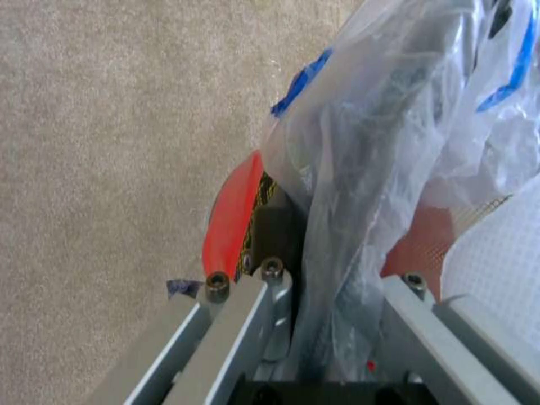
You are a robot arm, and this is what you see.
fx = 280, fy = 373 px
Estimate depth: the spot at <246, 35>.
53.7 centimetres.
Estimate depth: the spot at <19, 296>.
34.0 centimetres.
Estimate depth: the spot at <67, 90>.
39.0 centimetres.
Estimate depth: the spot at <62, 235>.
36.8 centimetres.
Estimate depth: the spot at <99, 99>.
40.7 centimetres.
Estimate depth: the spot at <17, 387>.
32.4 centimetres.
